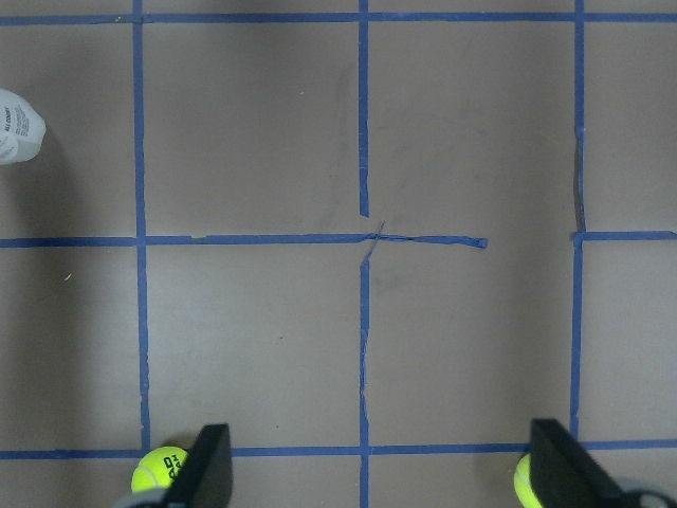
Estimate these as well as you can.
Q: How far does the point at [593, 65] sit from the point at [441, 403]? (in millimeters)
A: It's about 411 millimeters.
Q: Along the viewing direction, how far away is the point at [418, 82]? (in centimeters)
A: I'd say 53.5 centimeters.
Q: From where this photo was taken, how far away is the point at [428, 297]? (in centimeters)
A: That's 54.7 centimeters.
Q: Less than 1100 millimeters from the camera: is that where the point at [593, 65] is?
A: yes
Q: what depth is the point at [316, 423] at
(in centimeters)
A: Approximately 55.0 centimeters.
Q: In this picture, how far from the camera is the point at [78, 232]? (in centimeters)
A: It's about 53.4 centimeters away.
